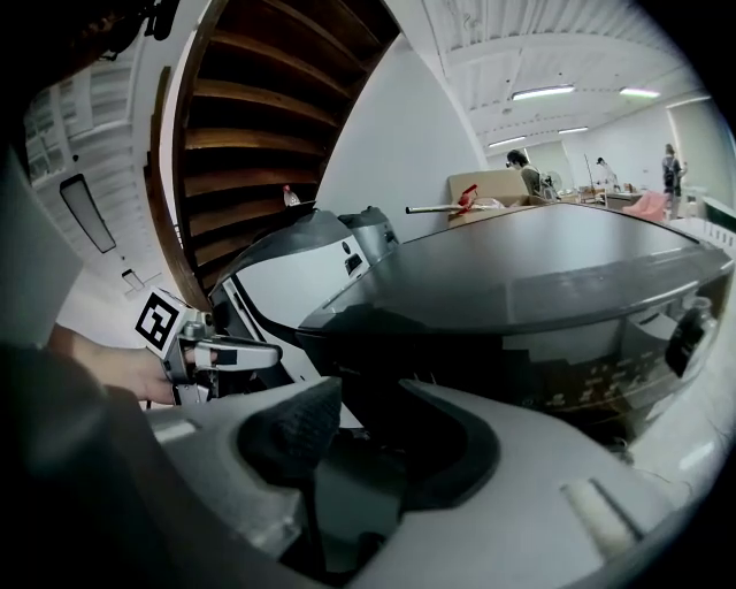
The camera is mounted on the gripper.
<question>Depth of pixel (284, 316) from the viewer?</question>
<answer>51.3 centimetres</answer>
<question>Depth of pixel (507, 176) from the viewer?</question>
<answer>94.1 centimetres</answer>
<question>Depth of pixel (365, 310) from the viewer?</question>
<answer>19.0 centimetres</answer>
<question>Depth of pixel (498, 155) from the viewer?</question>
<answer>220.4 centimetres</answer>
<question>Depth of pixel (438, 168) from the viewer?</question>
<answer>118.8 centimetres</answer>
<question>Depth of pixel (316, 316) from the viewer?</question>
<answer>26.0 centimetres</answer>
